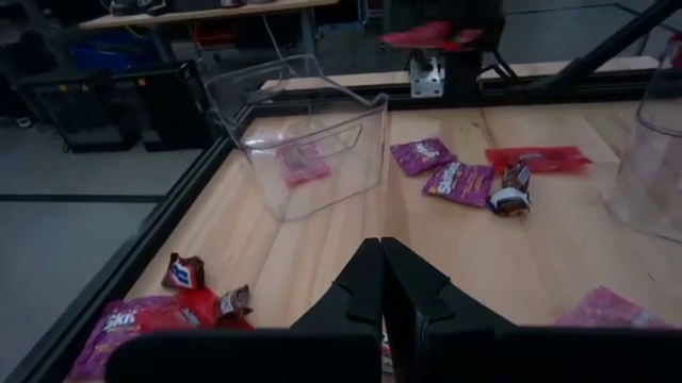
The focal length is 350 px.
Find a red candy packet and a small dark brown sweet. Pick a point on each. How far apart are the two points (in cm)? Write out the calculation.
Red candy packet: pixel (559, 159), depth: about 42.1 cm
Small dark brown sweet: pixel (183, 277), depth: about 33.0 cm
Offset in the image plane: about 43.7 cm
Depth offset = 42.1 - 33.0 = 9.1 cm
Straight-line distance = sqrt(offset in the image plane^2 + depth offset^2) = sqrt(43.7^2 + 9.1^2) = 44.6 cm
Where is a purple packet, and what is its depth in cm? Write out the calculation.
Pixel: (422, 154)
Opposite edges: (398, 162), (443, 145)
Size in the image = sqrt((443 - 398)^2 + (162 - 145)^2) = 48 px
True size: about 6.6 cm
Depth = focal length * true size / size in the image = 350 * 6.6 / 48 = 48.1 cm
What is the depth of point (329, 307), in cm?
6.4
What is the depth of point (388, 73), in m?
0.711
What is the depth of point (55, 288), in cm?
145.8
